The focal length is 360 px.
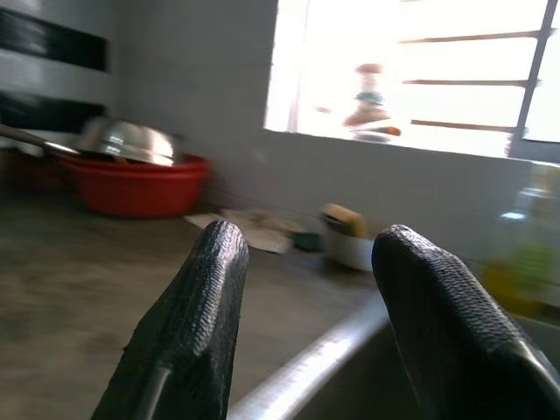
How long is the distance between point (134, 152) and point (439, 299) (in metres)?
0.706

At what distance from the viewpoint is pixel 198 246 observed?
86 mm

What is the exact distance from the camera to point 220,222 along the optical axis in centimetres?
10.0

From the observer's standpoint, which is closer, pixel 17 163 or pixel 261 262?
pixel 261 262

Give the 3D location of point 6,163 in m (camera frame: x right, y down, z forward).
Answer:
(-0.624, -0.097, 0.804)

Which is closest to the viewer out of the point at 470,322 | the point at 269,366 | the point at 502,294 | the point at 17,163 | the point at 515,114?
the point at 470,322

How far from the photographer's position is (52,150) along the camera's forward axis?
63.9cm

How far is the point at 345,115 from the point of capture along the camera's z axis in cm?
90.4

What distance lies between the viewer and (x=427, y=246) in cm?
8.4

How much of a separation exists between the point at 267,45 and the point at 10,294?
660 millimetres

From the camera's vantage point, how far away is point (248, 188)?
0.827m

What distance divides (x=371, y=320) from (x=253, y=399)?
0.183 metres

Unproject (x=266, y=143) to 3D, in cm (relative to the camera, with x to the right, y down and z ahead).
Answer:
(-3.2, -13.9, 79.4)

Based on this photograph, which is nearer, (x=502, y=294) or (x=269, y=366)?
(x=269, y=366)

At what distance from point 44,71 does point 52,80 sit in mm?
27

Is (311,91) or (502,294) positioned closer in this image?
(502,294)

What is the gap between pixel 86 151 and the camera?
26.75 inches

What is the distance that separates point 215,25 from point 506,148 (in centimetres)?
68.5

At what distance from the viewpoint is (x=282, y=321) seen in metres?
0.370

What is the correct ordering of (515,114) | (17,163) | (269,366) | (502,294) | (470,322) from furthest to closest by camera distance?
(17,163) > (515,114) > (502,294) > (269,366) > (470,322)

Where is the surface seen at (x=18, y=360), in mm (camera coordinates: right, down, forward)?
(-198, 117, 268)

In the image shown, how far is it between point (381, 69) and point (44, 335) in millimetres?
820

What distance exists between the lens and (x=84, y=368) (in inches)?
10.47
